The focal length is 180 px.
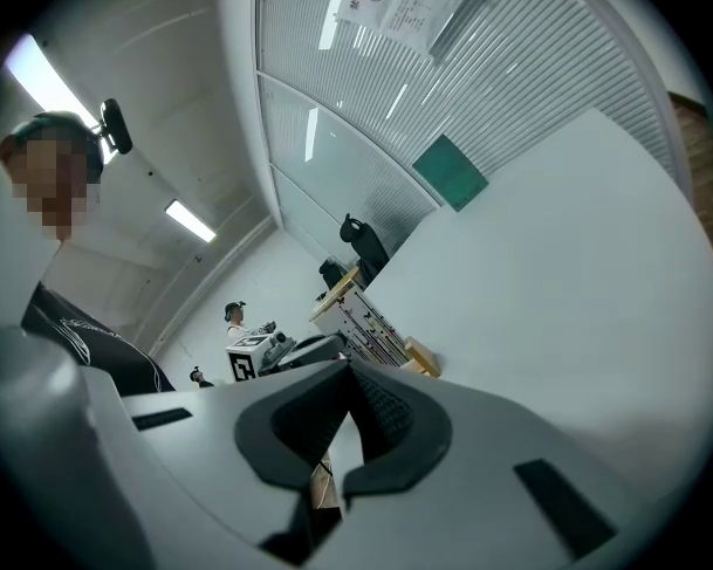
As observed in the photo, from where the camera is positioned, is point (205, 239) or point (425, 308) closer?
point (425, 308)

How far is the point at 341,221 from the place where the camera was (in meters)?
1.912

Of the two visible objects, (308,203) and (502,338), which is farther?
(308,203)

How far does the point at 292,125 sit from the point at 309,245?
2644mm

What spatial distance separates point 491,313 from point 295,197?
99.41 inches

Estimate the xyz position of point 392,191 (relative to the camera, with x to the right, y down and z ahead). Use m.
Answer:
(0.246, -0.628, 1.082)

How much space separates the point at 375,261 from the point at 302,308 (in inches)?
125.93

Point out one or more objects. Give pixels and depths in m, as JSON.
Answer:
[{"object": "card", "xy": [451, 173], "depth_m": 0.543}]

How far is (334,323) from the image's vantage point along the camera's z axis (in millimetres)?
250

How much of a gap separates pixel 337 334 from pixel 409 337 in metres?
0.101

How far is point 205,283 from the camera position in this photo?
3.233 m

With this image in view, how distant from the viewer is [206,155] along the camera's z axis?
6.132ft

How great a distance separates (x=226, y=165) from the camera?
2.370 m

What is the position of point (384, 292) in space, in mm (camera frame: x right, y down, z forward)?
(110, 28, 683)

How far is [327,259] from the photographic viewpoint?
141.12 inches

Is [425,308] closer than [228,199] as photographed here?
Yes

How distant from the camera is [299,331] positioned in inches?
157.48

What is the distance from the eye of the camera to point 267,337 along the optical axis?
0.942ft
